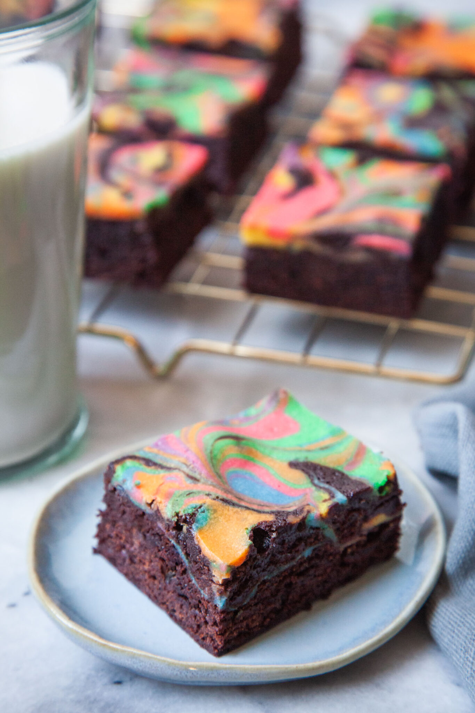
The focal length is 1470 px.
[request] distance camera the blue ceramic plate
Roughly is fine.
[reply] I'd estimate 19 inches.
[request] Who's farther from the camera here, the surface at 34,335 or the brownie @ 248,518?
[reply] The surface at 34,335 is deeper.
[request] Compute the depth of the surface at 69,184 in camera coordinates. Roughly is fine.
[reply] It's 21 inches away.
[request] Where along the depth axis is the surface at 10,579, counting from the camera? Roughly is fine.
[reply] That's 20 inches.
